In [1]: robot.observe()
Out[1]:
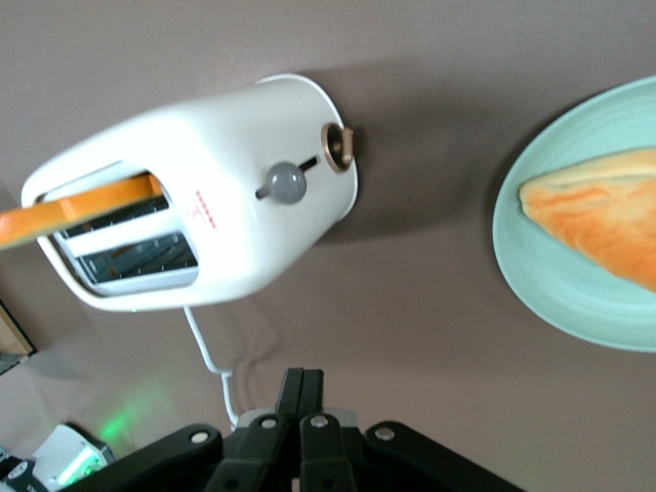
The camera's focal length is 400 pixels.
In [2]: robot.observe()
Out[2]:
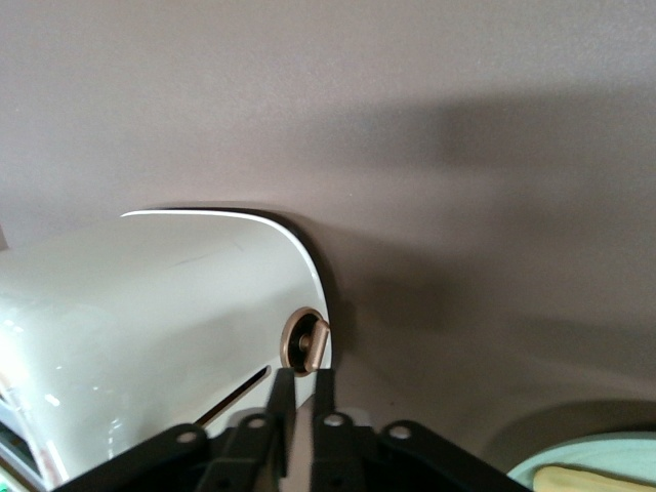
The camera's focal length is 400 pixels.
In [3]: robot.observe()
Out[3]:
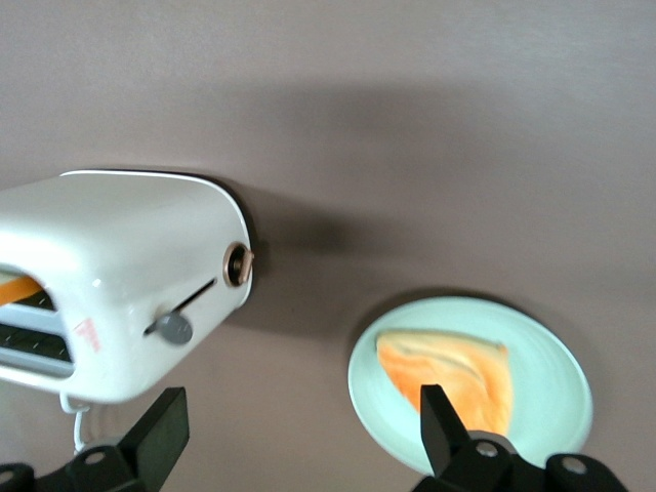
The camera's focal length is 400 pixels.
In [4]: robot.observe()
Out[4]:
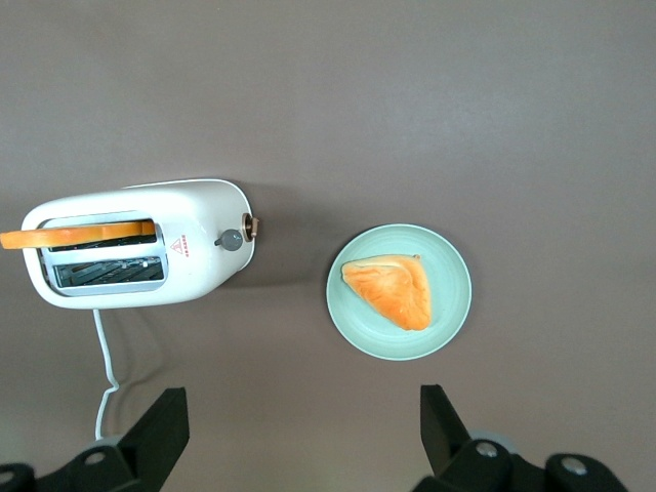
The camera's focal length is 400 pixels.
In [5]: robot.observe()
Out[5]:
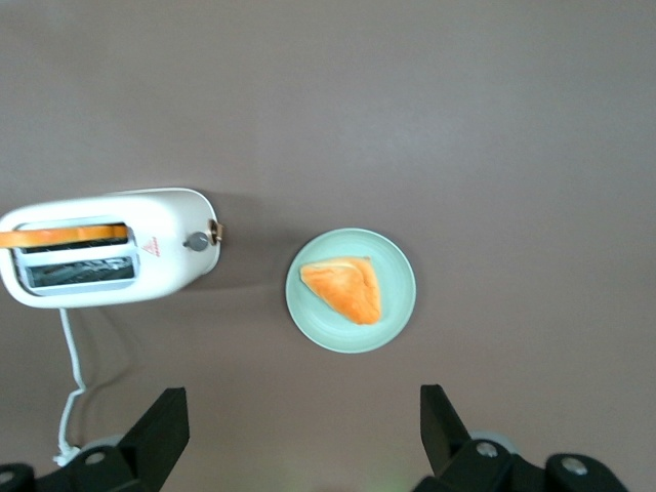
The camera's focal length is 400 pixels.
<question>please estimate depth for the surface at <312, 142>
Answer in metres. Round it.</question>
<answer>0.59</answer>
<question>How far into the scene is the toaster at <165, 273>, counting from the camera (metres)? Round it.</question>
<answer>0.46</answer>
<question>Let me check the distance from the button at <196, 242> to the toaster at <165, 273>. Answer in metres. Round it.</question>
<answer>0.05</answer>
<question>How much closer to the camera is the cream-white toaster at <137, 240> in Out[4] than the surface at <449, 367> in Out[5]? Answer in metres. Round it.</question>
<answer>0.22</answer>
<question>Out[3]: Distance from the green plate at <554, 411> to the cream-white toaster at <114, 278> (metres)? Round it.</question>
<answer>0.35</answer>
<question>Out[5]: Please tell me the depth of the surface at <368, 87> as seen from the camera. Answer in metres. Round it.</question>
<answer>0.58</answer>
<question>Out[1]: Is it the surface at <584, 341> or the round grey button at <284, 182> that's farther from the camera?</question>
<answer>surface at <584, 341></answer>
